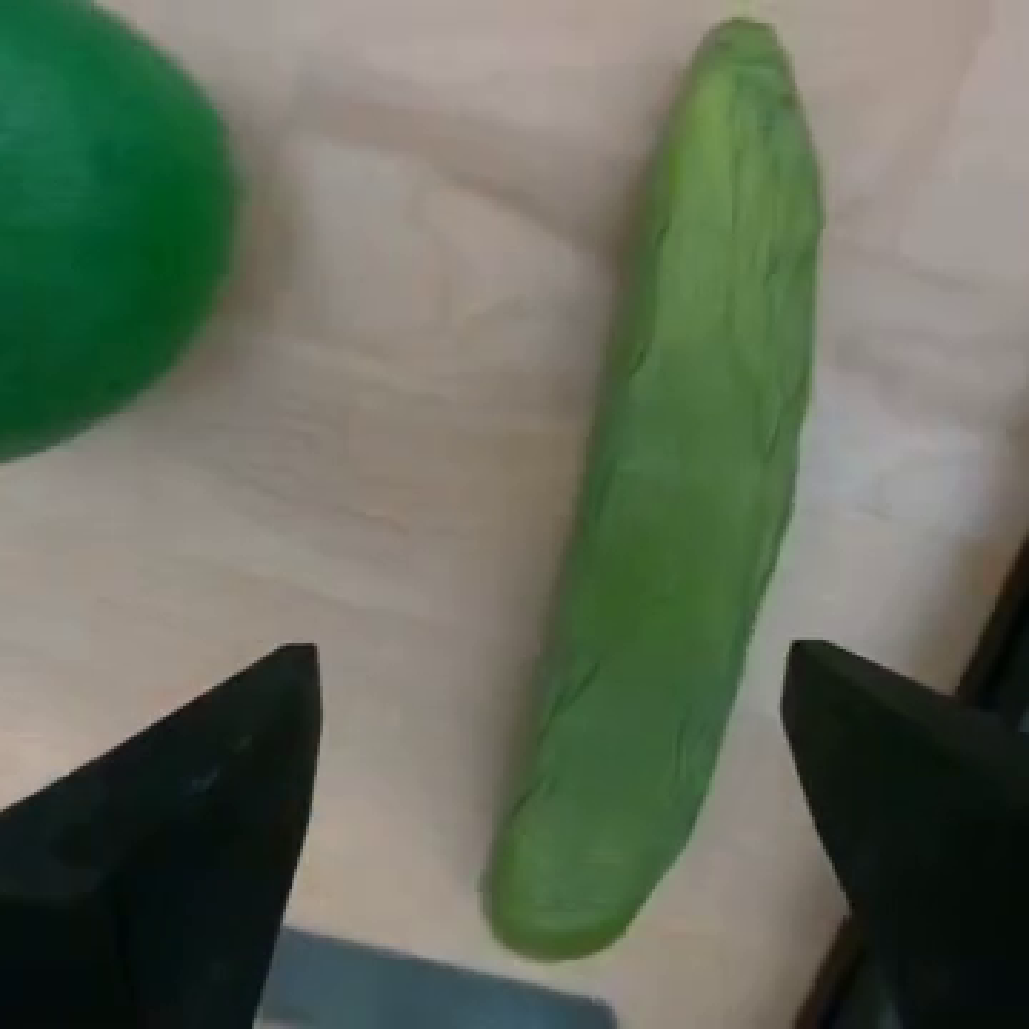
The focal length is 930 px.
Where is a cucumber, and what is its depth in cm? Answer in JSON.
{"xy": [707, 375], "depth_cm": 13.8}
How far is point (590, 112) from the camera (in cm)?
15.4
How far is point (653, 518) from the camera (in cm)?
14.3
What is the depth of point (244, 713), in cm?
8.4
